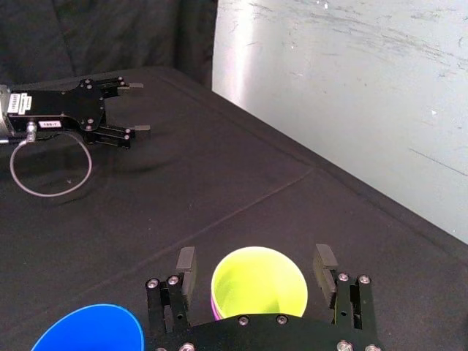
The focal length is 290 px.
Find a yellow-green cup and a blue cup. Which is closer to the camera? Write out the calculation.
Yellow-green cup: at (256, 279), depth ≈ 23.0 cm
Blue cup: at (103, 327), depth ≈ 19.5 cm
Depths: 19.5 < 23.0
Closer to the camera: blue cup
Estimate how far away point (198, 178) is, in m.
0.42
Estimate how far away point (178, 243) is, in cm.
32.8
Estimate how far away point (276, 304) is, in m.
0.23
